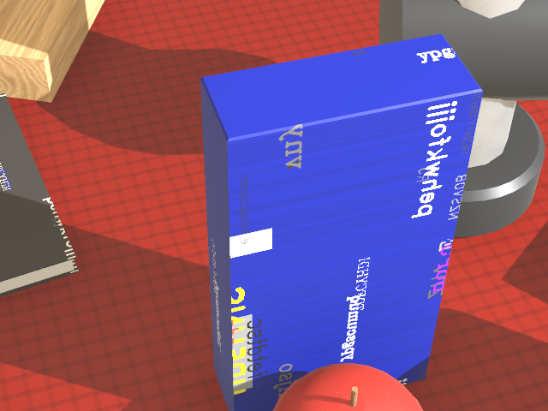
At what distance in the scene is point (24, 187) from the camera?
1.851 feet

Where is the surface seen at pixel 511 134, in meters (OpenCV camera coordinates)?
(0.131, -0.039, 0.566)

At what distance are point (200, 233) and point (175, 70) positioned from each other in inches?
5.68

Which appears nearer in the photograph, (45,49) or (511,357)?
(511,357)

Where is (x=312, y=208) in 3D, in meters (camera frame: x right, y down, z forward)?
(0.014, 0.001, 0.383)

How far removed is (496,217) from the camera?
0.548m

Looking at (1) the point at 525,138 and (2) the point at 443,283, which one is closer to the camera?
(2) the point at 443,283

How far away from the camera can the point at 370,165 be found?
0.376 meters

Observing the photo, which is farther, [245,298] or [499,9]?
[499,9]

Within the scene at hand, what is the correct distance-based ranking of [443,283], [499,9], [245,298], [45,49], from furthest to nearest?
[45,49] → [499,9] → [443,283] → [245,298]

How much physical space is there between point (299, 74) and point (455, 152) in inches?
2.63

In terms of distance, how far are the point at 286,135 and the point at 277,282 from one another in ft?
0.251

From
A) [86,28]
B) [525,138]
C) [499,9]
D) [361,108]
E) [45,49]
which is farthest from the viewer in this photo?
[86,28]

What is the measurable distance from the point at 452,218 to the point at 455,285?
129 mm

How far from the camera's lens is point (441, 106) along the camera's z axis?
36.6cm

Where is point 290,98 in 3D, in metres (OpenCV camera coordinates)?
(0.006, -0.038, 0.362)

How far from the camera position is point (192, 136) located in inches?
24.16

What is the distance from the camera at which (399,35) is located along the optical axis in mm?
486

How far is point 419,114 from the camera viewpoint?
14.37 inches

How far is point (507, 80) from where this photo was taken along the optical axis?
1.624ft

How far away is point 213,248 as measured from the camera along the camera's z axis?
0.421 metres

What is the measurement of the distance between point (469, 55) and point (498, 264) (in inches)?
4.81

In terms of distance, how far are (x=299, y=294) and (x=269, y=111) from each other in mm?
92
